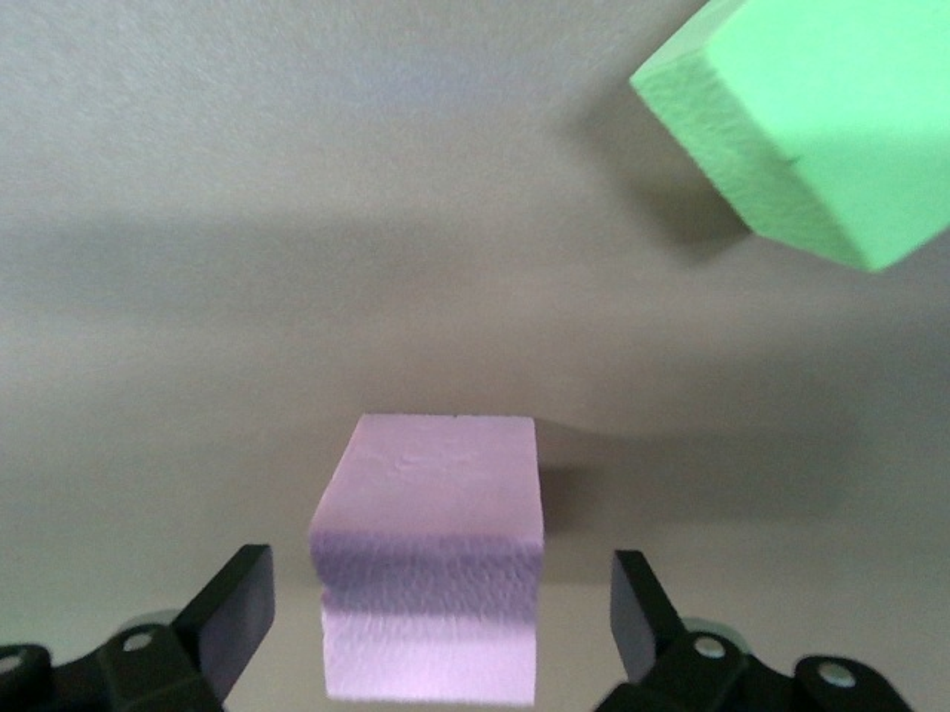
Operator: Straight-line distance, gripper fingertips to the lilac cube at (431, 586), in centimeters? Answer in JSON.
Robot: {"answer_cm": 2.4}
